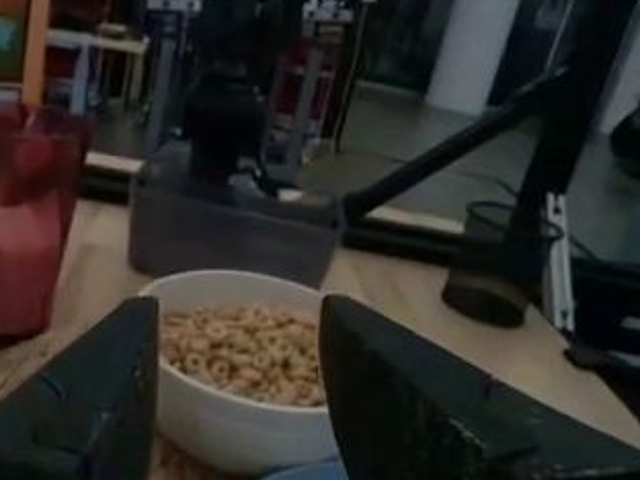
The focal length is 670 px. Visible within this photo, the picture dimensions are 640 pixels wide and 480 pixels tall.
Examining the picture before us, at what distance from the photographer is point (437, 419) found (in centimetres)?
7.3

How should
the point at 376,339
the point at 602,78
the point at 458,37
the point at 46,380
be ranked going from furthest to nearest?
the point at 458,37, the point at 602,78, the point at 376,339, the point at 46,380

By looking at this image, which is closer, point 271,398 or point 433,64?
point 271,398

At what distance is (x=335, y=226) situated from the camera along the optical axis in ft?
2.08

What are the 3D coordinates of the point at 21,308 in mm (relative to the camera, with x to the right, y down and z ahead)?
(-205, 48, 432)

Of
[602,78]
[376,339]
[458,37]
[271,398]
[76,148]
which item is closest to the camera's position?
[376,339]

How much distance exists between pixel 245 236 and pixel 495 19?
5353mm

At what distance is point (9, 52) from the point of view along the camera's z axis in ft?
1.60

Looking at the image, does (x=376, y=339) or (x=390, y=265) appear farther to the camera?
(x=390, y=265)

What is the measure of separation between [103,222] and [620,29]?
56.8 cm

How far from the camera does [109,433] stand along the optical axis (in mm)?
65

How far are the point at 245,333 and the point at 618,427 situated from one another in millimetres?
345

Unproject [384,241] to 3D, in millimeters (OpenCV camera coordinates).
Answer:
(71, 1, 809)

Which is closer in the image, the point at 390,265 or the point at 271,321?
the point at 271,321

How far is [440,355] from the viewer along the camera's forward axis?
0.09 metres

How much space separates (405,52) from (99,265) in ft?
17.22

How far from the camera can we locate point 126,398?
0.07 meters

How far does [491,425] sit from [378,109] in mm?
5525

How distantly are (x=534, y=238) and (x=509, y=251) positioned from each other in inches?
1.80

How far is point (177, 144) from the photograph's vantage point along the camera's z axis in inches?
26.21

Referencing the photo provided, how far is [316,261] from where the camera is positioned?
59.6cm

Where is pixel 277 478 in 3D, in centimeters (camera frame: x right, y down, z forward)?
(-2.2, 12.0, 33.9)

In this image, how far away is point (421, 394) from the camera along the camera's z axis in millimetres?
76
